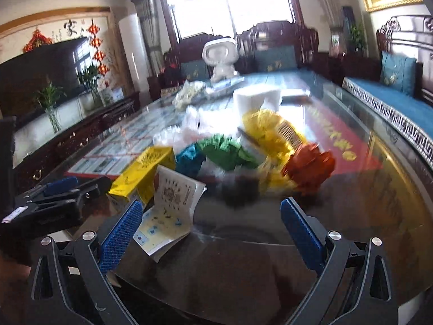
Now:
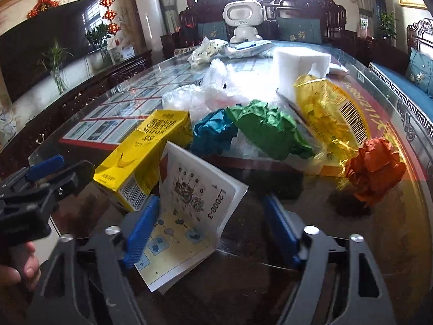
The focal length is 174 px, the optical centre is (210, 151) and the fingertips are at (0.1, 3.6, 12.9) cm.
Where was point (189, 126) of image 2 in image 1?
[172, 157]
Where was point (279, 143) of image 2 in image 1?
[228, 160]
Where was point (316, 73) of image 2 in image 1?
[268, 105]
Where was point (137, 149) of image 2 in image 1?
[137, 173]
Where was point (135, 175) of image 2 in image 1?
[137, 188]
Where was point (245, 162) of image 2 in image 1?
[218, 178]
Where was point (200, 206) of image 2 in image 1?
[178, 199]
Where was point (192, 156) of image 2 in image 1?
[173, 172]
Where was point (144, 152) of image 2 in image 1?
[143, 174]
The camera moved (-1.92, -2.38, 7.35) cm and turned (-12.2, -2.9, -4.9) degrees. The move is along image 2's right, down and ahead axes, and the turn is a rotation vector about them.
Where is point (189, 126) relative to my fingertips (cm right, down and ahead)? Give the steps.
In image 1: (172, 157)
Lens distortion: small
With the camera's turn undone = (172, 157) rotated by (12.2, 2.9, 4.9) degrees = (182, 117)
Parallax in y = 117 − 126 = -9 px, too small to triangulate
Estimated depth ≈ 18.7 cm
Right of the camera = (x − centre x) × depth / focal length = (189 − 210) × 18.7 / 174 = -2.3 cm
Down from the camera = (y − centre y) × depth / focal length = (126 − 151) × 18.7 / 174 = -2.7 cm
Offset = (right, down, depth) − fingertips = (-2.3, -2.7, 18.7) − (0.1, 3.6, 12.9) = (-2.4, -6.3, 5.8) cm
If I closed now, would that point be between the fingertips? no
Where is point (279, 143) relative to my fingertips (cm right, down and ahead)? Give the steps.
In image 1: (228, 160)
Lens distortion: too large to triangulate
Estimated depth ≈ 12.2 cm
Right of the camera ≈ 5.1 cm
Down from the camera ≈ -0.5 cm
Offset = (right, down, depth) − fingertips = (5.1, -0.5, 12.2) − (0.1, 3.6, 12.9) = (5.0, -4.1, -0.7) cm
If I closed now, would that point be between the fingertips? no
